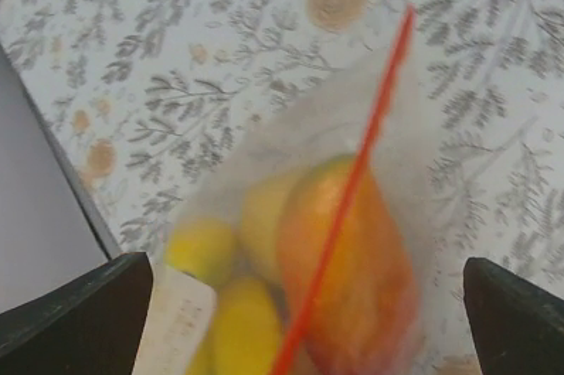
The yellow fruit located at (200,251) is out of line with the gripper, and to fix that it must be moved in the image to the right.
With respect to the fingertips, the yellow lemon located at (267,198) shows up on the left side of the frame.
